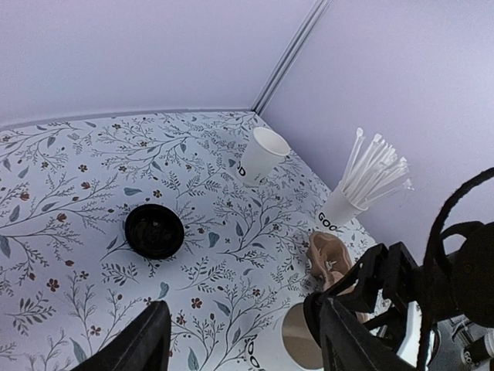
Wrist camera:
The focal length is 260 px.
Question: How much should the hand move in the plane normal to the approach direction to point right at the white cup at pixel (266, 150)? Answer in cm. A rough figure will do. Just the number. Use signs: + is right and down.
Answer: [4, 8]

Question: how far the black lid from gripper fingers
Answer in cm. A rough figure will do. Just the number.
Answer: 32

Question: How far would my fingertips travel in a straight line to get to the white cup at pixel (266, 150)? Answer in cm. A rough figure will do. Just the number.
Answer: 43

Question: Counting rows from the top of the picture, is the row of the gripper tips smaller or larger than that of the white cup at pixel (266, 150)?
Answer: larger

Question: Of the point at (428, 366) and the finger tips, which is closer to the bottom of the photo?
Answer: the point at (428, 366)

